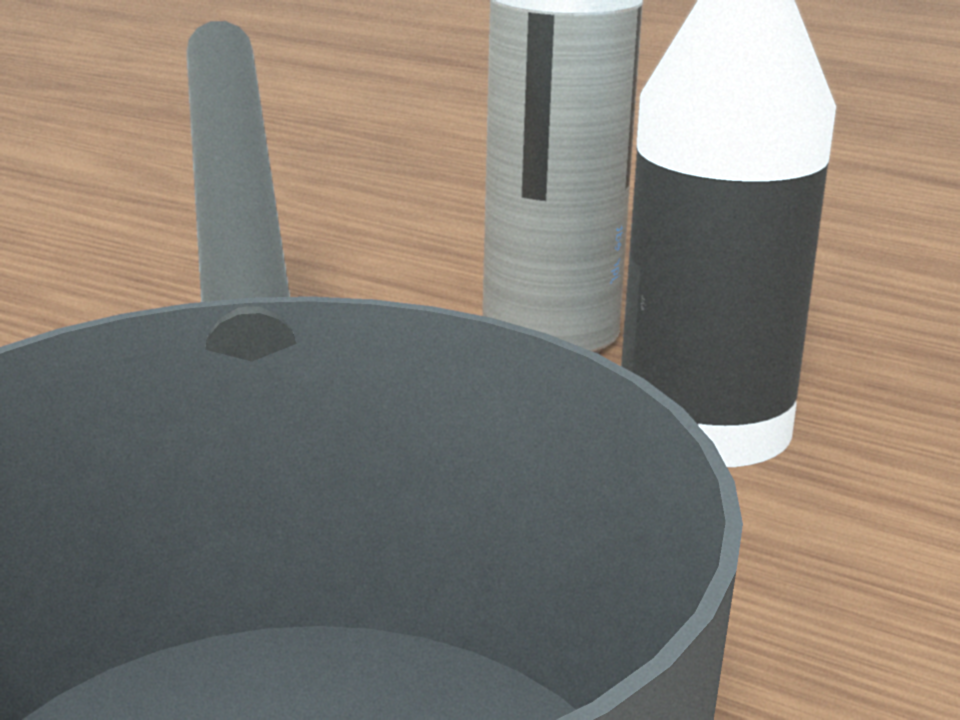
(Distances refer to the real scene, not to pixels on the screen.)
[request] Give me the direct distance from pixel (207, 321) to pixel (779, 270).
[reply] approximately 0.186 m
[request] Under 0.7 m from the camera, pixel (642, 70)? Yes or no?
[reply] no
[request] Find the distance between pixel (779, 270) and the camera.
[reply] approximately 0.430 m
